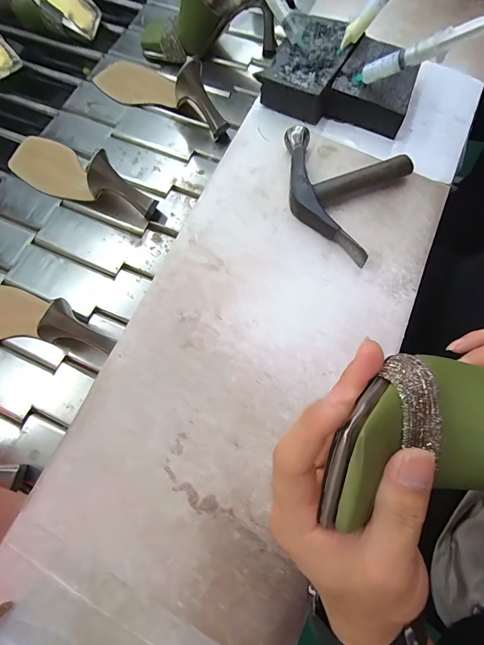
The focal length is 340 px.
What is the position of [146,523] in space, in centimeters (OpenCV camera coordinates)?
(-7.6, 16.5, 26.6)

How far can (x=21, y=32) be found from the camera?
62.4 centimetres

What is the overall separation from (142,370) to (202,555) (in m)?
0.16

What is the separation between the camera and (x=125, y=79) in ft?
1.81

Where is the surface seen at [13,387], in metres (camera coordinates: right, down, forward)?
(-0.251, 0.075, 0.381)

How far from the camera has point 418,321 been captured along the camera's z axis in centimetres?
50.0

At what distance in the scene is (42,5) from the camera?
22.19 inches

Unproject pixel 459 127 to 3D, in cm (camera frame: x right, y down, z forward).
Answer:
(25.3, -22.2, 39.4)

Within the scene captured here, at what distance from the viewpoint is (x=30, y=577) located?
0.26m

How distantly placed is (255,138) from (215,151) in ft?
0.30

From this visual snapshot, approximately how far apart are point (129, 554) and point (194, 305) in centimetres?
21.9

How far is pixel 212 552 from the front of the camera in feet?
0.84

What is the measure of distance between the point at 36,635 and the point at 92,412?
0.549ft

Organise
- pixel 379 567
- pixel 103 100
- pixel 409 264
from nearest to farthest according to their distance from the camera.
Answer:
pixel 379 567 < pixel 409 264 < pixel 103 100

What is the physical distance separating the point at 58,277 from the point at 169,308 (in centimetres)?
18.2

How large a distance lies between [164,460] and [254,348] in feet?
0.41

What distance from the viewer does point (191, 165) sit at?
476 millimetres

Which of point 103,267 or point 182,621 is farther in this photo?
point 103,267

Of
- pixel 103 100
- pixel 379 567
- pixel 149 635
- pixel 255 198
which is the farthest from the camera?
pixel 103 100

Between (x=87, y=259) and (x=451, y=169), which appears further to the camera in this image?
(x=87, y=259)

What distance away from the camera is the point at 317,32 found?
1.411 feet

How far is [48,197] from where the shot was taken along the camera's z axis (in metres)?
0.47

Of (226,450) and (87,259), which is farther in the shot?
(87,259)
